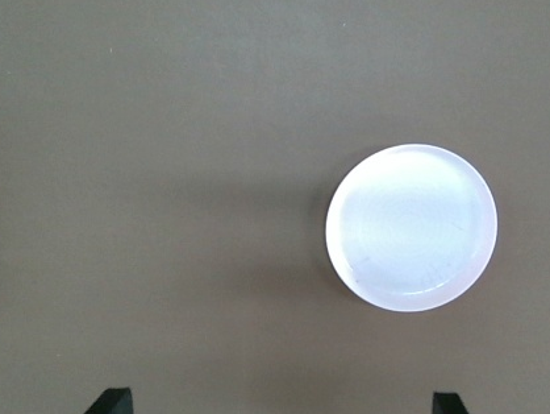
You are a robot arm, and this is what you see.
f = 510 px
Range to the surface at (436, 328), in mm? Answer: ~577 mm
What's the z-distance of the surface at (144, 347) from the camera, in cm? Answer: ~60.5 cm
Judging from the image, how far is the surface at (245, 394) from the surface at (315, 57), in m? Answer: ~0.395 m
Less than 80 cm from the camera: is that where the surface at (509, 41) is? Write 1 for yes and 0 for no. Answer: 1
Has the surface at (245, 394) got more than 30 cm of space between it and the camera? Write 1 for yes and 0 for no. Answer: 1
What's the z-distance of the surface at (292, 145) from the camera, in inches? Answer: ~21.6 in
